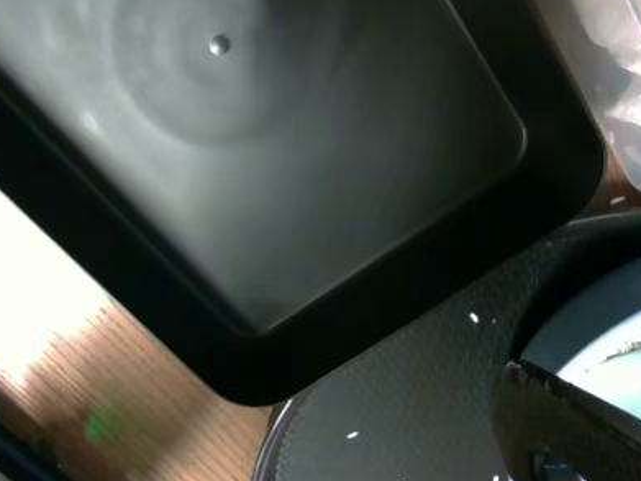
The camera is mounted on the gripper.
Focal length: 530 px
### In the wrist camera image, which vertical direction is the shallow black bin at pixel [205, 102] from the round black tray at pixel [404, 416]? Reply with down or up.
Up

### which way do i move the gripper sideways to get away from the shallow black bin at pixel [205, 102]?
Right

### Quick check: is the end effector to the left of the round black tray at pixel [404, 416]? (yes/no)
Yes

